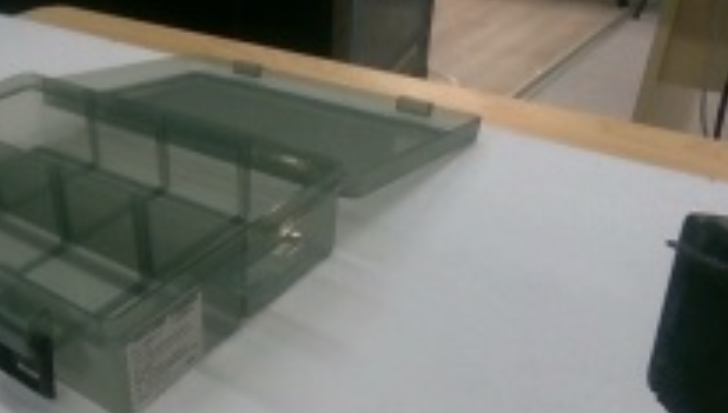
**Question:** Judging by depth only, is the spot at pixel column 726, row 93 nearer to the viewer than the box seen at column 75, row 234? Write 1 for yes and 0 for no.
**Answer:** 0

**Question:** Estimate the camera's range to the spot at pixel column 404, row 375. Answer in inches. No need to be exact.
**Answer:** roughly 10 inches

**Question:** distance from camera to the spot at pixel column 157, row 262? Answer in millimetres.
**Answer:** roughly 289 millimetres

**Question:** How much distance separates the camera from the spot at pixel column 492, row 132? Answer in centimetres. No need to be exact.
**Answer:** roughly 44 centimetres

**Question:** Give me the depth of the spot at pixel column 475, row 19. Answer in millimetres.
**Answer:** roughly 3237 millimetres

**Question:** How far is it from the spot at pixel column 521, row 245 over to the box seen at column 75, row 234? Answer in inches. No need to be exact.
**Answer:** roughly 7 inches

